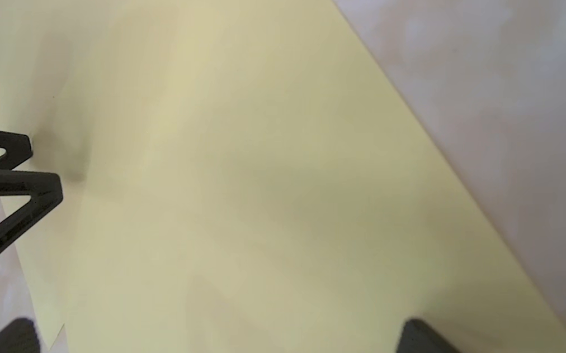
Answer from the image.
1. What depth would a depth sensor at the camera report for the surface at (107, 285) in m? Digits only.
0.174
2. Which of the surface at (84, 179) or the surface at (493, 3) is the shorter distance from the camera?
surface at (493, 3)
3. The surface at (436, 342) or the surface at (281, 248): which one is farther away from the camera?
surface at (281, 248)
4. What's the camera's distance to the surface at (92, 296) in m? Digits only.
0.180
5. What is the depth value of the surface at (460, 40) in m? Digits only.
0.103
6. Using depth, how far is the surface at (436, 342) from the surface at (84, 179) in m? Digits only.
0.172
